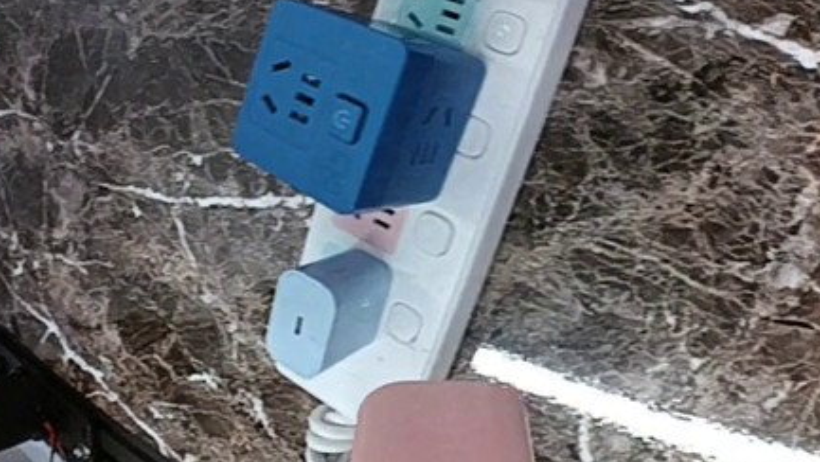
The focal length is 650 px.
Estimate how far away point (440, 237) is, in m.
0.257
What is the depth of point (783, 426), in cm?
23.3
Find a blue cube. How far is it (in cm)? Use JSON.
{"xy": [358, 106], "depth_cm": 19.4}
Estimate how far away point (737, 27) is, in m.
0.221
